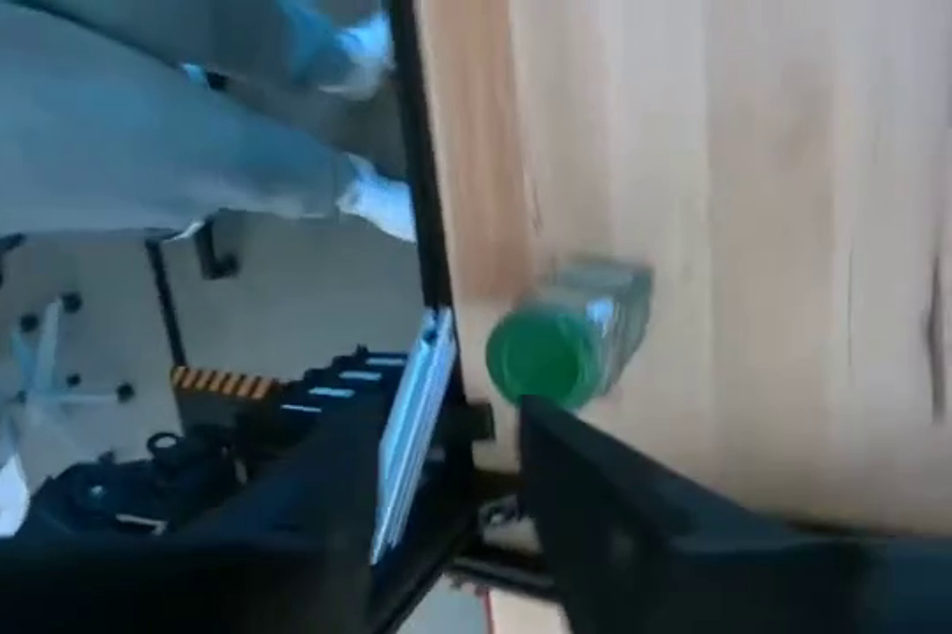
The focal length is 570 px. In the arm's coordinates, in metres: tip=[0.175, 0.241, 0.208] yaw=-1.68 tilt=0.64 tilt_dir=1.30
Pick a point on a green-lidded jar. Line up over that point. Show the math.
Green-lidded jar: at (561, 344)
Spot straight below the gripper: (683, 264)
Gap right in the picture ≈ -0.020 m
Gap up in the picture ≈ -0.018 m
Picture right, in the arm's axes = (cos(yaw), sin(yaw)) = (cos(-1.68), sin(-1.68)) = (-0.109, -0.994)
Picture up, in the arm's axes = (-sin(yaw), cos(yaw)) = (0.994, -0.109)
Move = gap right × picture right + gap up × picture up = -0.020 × (-0.109, -0.994) + (-0.018) × (0.994, -0.109) = (-0.016, 0.022) m
Target = tip + move = (0.175, 0.241) + (-0.016, 0.022) = (0.159, 0.263) m
Distance to move = √((-0.016)² + 0.022²) = 0.027 m
Lined up to begin with (within 0.02 m)? 0.027 ≥ 0.02, so no
